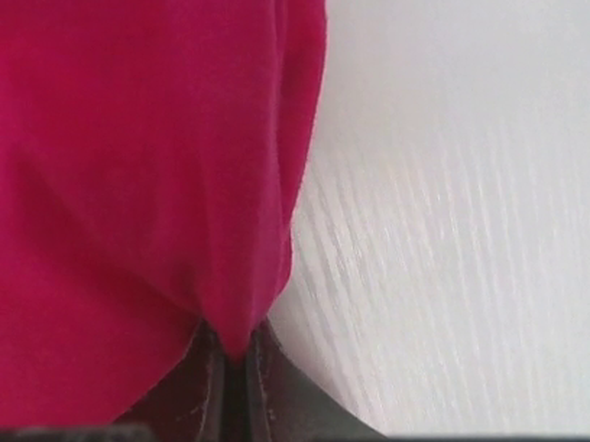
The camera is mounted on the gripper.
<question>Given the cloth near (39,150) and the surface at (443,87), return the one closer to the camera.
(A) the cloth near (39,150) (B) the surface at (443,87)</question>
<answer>A</answer>
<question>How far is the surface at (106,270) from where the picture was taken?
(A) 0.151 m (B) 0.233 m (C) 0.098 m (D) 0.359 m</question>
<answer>A</answer>
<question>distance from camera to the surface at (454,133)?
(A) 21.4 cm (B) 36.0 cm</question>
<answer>A</answer>
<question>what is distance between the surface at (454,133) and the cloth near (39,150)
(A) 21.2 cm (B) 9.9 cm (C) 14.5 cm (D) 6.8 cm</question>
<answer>C</answer>
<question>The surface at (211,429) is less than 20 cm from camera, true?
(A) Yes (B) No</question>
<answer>A</answer>
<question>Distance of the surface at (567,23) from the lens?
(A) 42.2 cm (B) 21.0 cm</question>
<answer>B</answer>
